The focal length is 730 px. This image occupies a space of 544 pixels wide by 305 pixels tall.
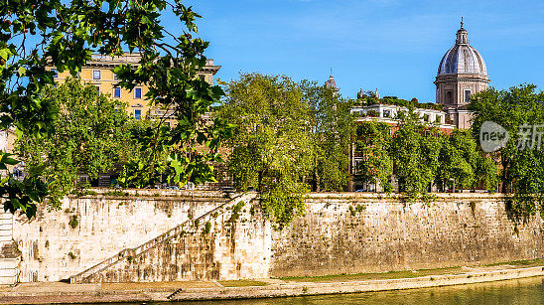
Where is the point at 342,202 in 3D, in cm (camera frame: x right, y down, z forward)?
(394, 275, 4028)

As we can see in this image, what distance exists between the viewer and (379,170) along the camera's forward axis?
42.8m

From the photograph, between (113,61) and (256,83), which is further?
(113,61)

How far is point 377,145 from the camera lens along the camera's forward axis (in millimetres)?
43801

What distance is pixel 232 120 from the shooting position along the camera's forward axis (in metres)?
37.6

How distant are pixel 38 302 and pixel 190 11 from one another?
25.7 metres

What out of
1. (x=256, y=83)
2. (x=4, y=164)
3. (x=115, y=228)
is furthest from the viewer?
(x=256, y=83)

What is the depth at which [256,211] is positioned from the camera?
123 ft

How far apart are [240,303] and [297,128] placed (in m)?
10.5

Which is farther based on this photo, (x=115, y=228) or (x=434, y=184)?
(x=434, y=184)

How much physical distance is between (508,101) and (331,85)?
2840cm

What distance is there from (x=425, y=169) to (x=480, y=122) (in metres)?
9.84

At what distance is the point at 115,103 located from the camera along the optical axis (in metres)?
41.4

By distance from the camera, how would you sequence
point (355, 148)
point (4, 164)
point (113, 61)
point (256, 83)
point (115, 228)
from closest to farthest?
point (4, 164) < point (115, 228) < point (256, 83) < point (355, 148) < point (113, 61)

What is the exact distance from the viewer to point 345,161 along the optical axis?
1966 inches

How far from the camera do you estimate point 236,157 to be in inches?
1464

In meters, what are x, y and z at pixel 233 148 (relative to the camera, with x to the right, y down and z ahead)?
(-2.02, -0.21, 38.81)

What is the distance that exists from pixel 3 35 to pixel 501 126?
45.4 meters

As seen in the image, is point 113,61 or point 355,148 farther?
point 113,61

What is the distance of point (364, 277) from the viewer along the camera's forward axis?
38.1 meters

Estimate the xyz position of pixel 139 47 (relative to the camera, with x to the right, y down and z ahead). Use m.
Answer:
(-1.41, -1.12, 7.79)

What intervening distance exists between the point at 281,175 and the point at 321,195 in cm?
354

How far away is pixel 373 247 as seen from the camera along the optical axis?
40.4m
